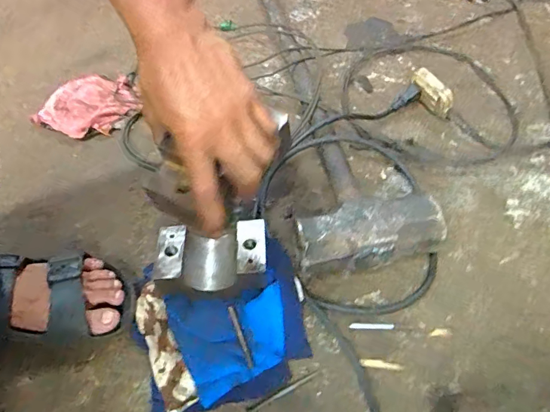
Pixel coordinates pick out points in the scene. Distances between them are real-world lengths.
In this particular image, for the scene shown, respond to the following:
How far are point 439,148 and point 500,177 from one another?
9.5 cm

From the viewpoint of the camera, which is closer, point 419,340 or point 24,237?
point 419,340

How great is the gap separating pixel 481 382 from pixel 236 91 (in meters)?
0.382

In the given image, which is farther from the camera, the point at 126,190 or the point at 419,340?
the point at 126,190

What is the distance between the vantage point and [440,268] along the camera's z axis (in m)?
0.506

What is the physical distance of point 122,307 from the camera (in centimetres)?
46.5

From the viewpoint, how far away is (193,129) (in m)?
0.298

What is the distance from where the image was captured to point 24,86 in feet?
2.499

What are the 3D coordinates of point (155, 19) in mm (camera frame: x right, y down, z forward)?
(-84, -130, 278)

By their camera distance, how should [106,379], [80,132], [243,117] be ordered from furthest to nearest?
1. [80,132]
2. [106,379]
3. [243,117]

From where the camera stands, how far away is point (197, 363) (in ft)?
1.436

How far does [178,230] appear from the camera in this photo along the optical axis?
0.482 metres

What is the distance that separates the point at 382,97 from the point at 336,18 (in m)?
0.281

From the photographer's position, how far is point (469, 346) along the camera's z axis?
44.4 centimetres

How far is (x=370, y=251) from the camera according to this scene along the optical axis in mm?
459

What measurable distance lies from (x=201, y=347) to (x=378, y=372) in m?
0.196

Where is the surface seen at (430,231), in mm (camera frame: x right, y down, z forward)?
(182, 30, 467)

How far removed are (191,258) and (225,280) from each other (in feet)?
0.183

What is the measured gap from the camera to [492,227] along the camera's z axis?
0.535 m

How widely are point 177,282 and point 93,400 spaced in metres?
0.149

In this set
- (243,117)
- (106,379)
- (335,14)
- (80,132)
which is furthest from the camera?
(335,14)

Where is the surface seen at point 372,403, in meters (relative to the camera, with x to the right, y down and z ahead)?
(0.101, 0.205, 0.415)
